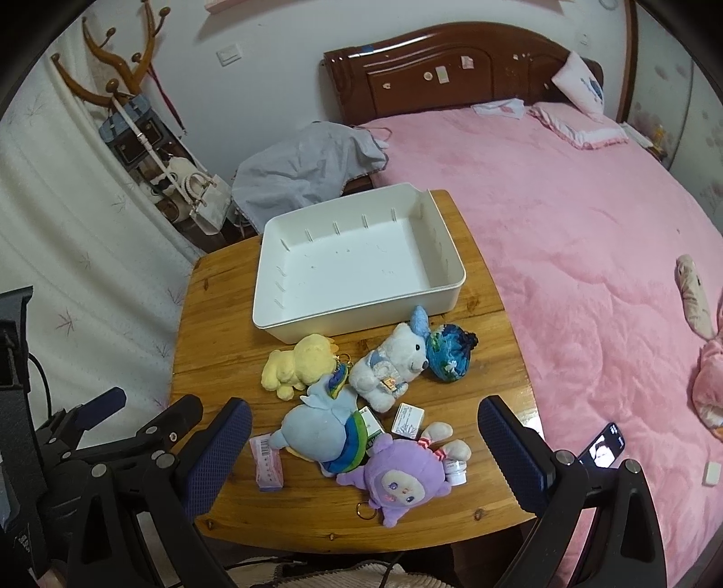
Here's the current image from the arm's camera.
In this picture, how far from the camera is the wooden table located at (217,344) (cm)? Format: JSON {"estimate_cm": 44.2}
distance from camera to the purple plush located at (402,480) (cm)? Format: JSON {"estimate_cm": 25.9}
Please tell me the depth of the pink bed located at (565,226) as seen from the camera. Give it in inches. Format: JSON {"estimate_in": 23.9}
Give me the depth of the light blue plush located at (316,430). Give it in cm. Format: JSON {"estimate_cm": 31.2}
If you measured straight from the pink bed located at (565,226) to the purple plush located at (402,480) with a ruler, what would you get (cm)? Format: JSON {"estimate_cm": 76.1}
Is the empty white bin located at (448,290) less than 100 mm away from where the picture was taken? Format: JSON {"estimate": false}
